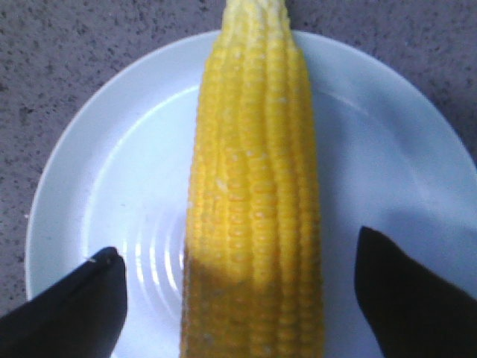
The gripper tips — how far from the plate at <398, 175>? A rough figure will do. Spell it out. Three inches.
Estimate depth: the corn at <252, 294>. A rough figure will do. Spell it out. Four inches.
